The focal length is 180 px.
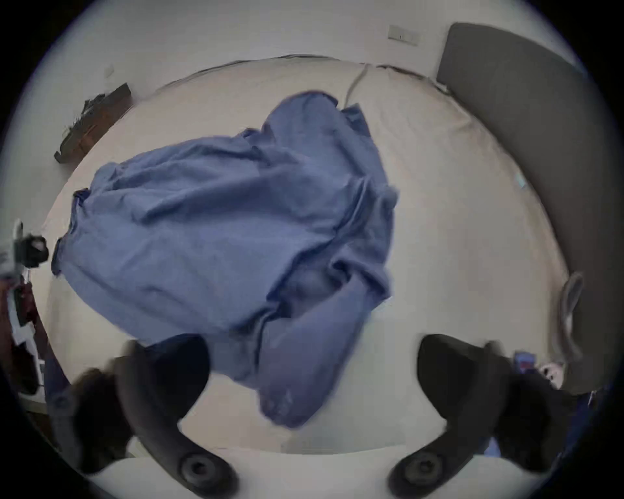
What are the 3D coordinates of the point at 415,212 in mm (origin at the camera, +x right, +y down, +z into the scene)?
(116, -41, 184)

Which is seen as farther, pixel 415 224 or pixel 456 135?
pixel 456 135

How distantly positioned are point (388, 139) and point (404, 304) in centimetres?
24.1

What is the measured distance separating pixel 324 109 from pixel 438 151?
218mm

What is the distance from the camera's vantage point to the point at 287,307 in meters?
0.178

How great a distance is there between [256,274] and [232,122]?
0.267m

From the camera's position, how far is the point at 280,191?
8.55 inches

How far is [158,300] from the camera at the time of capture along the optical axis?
0.176m

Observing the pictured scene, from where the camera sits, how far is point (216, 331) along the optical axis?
6.54 inches

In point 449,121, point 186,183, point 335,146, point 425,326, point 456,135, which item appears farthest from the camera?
point 449,121

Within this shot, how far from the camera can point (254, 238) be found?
204 mm

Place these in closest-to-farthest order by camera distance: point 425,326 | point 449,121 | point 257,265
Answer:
1. point 425,326
2. point 257,265
3. point 449,121

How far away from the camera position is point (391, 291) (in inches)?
5.94

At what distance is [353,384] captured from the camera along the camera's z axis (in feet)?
0.400

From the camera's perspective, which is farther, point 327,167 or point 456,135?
point 456,135

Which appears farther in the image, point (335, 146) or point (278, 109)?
point (278, 109)

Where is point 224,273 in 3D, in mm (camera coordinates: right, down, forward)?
(-97, 26, 188)

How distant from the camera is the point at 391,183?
0.197 meters

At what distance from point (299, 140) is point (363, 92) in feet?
1.003

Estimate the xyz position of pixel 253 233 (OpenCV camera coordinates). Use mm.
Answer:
(-68, -19, 207)

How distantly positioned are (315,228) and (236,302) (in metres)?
0.118

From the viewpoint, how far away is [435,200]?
19.3 cm

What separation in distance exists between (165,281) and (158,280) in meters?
0.014
